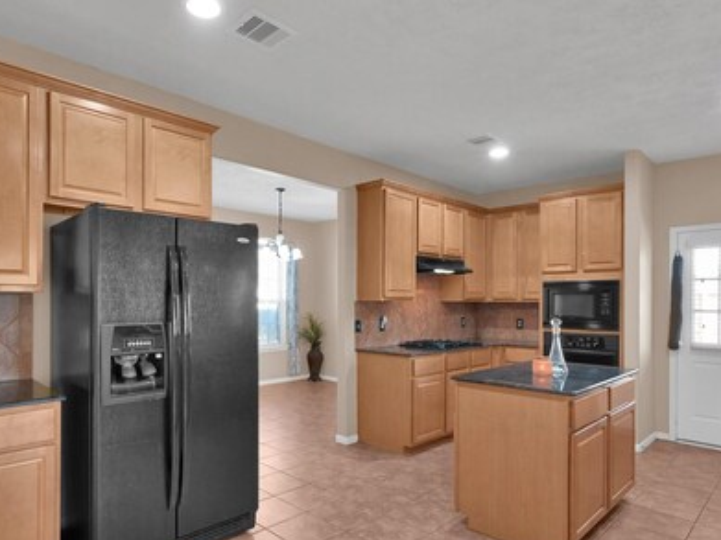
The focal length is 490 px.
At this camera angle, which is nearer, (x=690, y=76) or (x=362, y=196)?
(x=690, y=76)

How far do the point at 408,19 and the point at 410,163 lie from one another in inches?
104

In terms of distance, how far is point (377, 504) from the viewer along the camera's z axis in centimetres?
326

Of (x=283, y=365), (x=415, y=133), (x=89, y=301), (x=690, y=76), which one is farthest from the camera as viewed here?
(x=283, y=365)

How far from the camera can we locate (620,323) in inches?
192

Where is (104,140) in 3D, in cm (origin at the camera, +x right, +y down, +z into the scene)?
(-140, -69, 261)

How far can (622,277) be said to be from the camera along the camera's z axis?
16.0 ft

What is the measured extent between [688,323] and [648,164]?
156 centimetres

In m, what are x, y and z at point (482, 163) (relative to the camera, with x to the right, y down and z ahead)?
(1.19, -1.06, 5.24)

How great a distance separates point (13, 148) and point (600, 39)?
305cm

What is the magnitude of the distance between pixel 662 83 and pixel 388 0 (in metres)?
2.06

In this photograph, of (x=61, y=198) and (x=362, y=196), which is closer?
(x=61, y=198)

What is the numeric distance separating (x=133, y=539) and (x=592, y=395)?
2.56 meters

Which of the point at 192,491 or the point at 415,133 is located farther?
the point at 415,133

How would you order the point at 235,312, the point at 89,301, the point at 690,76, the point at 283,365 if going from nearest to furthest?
1. the point at 89,301
2. the point at 235,312
3. the point at 690,76
4. the point at 283,365

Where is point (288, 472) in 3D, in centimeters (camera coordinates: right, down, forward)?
(-59, 163, 381)

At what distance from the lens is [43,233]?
101 inches

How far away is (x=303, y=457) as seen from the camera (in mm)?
4196

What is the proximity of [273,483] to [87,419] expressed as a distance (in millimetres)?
1758

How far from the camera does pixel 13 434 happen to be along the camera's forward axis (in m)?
2.01

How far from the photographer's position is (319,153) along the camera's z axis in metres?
4.49

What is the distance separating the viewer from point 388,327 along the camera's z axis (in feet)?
17.2

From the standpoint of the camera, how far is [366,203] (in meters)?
4.80
